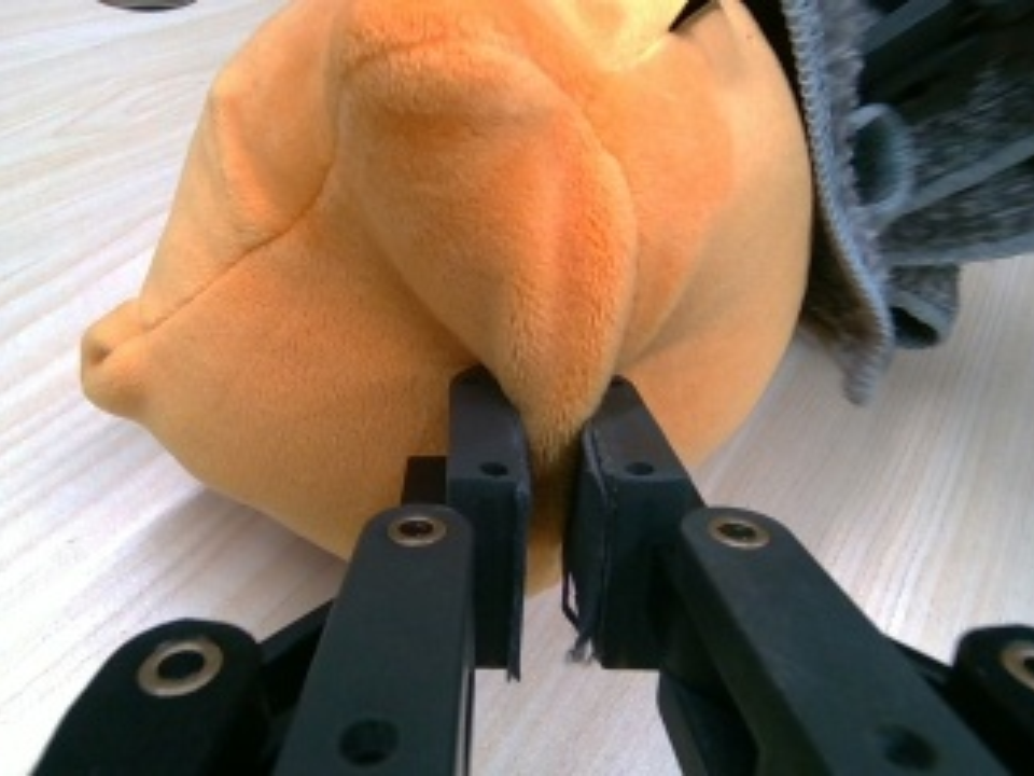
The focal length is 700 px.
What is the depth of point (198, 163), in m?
0.105
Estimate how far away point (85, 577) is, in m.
0.146
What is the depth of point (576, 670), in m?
0.148
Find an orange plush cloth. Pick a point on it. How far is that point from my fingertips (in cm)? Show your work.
Where the fingertips would meet: at (534, 434), depth ~ 11.4 cm
Orange plush cloth: at (495, 185), depth ~ 8.3 cm
Ahead = object depth - fingertip depth = 8.3 - 11.4 = -3.1 cm
Right of the fingertips ~ -0.7 cm
Down from the fingertips ~ -3.1 cm
Distance = sqrt(ahead**2 + right**2 + down**2) = sqrt((-3.1)**2 + (-0.7)**2 + (-3.1)**2) = 4.4 cm
